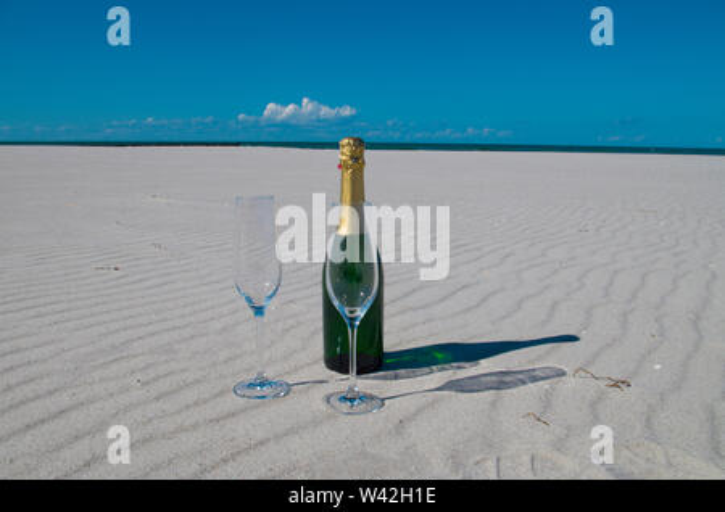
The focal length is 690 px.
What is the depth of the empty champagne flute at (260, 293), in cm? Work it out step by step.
Edges: (261, 196), (261, 398)
True size ≈ 22.7 cm
Apparent size = 398 - 196 = 202 px
Depth = focal length * true size / apparent size = 690 * 22.7 / 202 = 77.5 cm
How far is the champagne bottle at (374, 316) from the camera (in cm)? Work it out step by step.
Edges: (348, 136), (346, 373)
True size ≈ 30.5 cm
Apparent size = sqrt((348 - 346)^2 + (373 - 136)^2) = 237 px
Depth = focal length * true size / apparent size = 690 * 30.5 / 237 = 88.8 cm
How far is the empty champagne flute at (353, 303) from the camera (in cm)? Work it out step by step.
Edges: (349, 205), (354, 413)
True size ≈ 22.8 cm
Apparent size = sqrt((354 - 349)^2 + (413 - 205)^2) = 208 px
Depth = focal length * true size / apparent size = 690 * 22.8 / 208 = 75.6 cm
